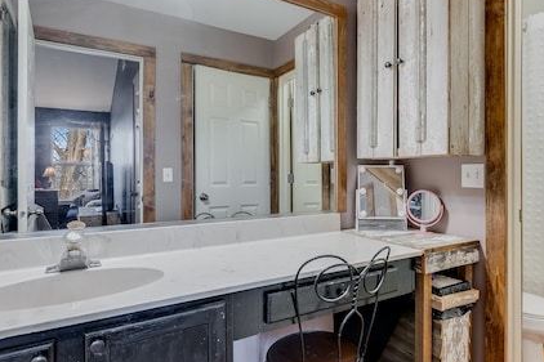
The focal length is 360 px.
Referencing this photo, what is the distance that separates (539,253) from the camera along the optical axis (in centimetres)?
222

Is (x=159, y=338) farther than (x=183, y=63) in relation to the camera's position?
No

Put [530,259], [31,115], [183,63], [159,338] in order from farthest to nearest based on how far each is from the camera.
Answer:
1. [530,259]
2. [183,63]
3. [31,115]
4. [159,338]

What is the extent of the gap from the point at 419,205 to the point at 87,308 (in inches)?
63.4

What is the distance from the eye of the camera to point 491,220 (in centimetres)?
156

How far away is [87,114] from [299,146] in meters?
0.98

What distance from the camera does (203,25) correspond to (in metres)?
1.67

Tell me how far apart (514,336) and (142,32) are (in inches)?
83.8

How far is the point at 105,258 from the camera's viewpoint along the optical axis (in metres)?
1.46

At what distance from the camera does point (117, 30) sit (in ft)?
4.96

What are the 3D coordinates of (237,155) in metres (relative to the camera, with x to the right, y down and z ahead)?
(-0.16, -0.13, 1.78)

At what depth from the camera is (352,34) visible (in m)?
2.01

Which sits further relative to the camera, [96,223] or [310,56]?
[310,56]

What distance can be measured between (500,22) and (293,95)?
103 centimetres

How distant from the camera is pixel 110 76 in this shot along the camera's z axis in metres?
1.51

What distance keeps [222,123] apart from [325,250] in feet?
2.53

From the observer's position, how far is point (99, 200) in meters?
1.49

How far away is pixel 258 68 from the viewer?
5.97 feet

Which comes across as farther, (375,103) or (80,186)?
(375,103)

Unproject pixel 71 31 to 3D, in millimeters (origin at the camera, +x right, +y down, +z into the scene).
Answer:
(-754, -572, 1440)

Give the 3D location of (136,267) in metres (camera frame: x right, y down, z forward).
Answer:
(-0.48, 0.31, 1.35)

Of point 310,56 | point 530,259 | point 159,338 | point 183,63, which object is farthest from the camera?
point 530,259

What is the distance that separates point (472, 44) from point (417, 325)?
128 cm
